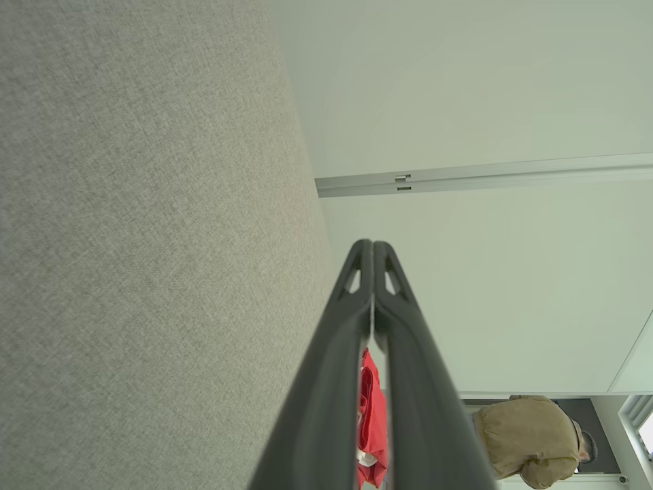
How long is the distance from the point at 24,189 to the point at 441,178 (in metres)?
0.748

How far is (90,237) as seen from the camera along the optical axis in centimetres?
14.8

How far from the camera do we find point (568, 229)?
2.591 feet

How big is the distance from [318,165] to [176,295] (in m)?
0.631

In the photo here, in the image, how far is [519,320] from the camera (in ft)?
3.320

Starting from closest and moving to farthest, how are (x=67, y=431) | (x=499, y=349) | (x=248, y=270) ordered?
1. (x=67, y=431)
2. (x=248, y=270)
3. (x=499, y=349)

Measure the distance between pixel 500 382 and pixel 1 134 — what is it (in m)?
1.467

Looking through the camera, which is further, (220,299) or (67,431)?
(220,299)

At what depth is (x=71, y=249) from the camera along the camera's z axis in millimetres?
141

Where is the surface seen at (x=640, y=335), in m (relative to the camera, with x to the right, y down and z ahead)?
(1.030, 0.300, 0.976)

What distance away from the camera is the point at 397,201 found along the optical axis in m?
0.814

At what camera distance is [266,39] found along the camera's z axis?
0.313 m

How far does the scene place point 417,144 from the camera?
712 mm

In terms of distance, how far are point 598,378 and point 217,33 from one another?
1572 millimetres

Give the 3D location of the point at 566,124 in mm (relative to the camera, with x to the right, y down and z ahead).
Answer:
(502, -252, 633)

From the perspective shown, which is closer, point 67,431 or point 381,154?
point 67,431

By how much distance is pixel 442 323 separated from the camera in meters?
1.067

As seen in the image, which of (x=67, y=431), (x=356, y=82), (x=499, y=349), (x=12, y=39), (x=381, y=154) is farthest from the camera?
(x=499, y=349)

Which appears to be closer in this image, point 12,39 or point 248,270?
point 12,39

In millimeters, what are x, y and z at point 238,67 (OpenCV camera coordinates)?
(-68, -138, 258)

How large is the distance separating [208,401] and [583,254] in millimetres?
985

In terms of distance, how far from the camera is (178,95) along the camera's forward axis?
0.194 meters

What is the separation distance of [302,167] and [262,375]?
0.783 ft
